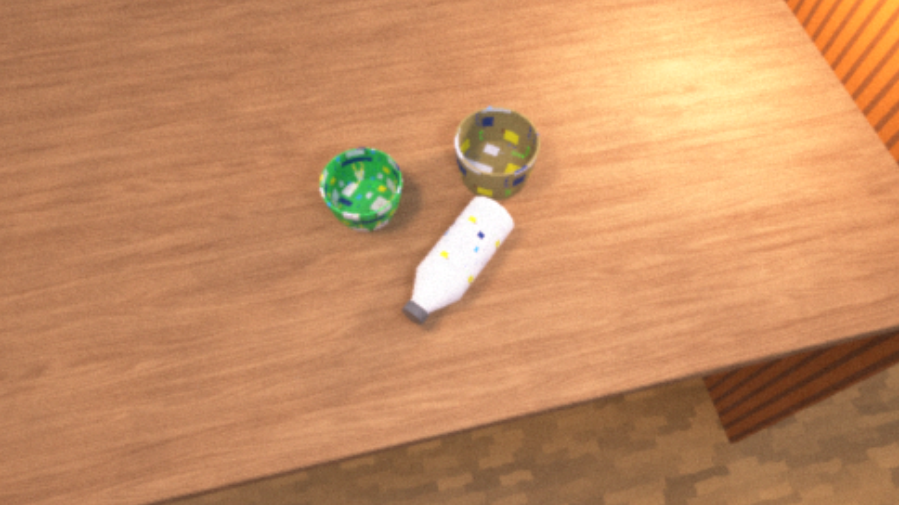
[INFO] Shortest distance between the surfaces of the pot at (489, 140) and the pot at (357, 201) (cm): 7.5
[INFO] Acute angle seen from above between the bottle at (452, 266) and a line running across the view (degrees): 54
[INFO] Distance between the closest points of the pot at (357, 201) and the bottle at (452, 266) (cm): 7.2
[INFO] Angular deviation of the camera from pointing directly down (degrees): 26
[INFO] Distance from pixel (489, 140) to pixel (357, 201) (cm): 20.1
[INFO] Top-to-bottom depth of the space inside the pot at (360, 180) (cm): 5.6
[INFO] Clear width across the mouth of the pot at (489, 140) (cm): 10.3
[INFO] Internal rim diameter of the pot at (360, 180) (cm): 9.6
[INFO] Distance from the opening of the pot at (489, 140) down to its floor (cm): 6.4
